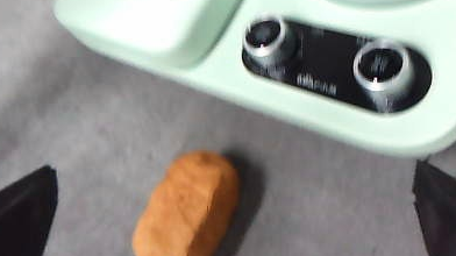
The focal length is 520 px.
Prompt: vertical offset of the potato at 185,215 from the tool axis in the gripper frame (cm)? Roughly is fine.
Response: Down by 15 centimeters.

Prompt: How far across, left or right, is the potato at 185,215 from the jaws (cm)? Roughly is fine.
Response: Left by 3 centimeters.

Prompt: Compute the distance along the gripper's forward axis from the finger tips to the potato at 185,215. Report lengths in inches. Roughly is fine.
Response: 7 inches.

